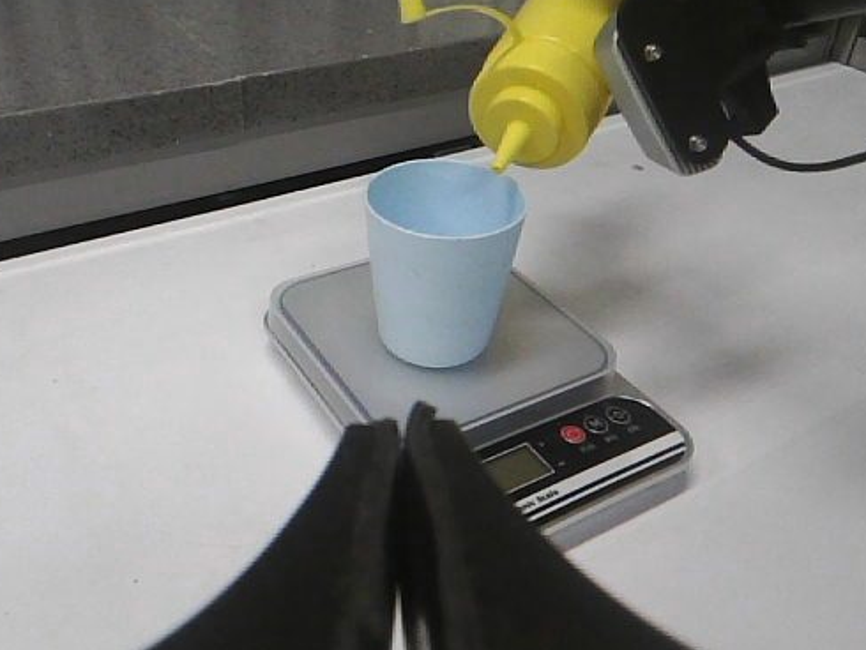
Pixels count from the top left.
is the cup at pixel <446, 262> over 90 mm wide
no
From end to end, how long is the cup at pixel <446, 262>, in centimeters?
about 10.3 cm
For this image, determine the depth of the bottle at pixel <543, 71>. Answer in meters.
about 0.379 m
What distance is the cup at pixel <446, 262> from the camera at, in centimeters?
about 37.6 cm
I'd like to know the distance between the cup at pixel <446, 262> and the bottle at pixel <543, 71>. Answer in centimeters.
about 9.4 cm
